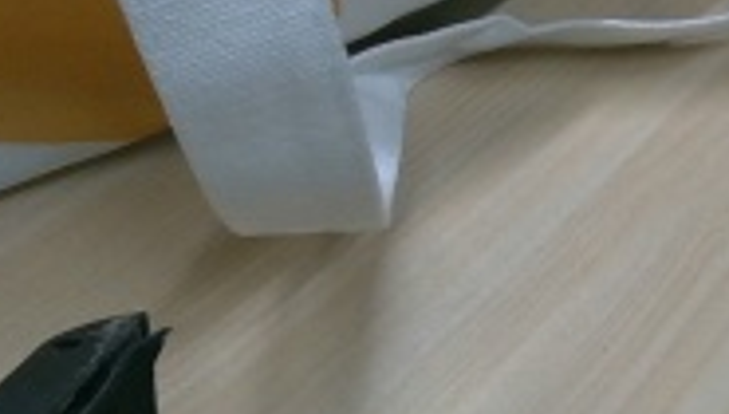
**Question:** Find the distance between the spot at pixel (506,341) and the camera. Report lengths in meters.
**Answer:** 0.169m

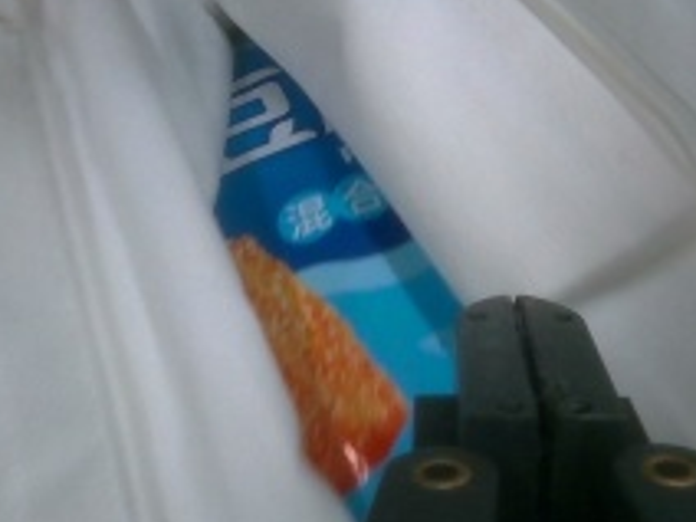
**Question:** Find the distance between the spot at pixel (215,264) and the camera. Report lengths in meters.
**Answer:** 0.184m

